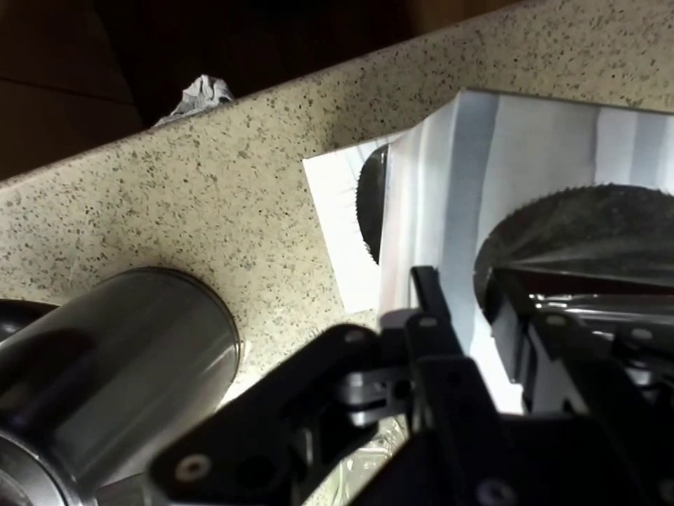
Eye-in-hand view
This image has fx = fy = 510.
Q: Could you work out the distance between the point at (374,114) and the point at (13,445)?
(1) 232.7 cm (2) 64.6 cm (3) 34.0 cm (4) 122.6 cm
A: 3
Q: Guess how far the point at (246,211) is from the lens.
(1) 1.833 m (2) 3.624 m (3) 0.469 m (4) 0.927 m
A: 3
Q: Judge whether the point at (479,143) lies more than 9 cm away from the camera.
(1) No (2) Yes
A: 2
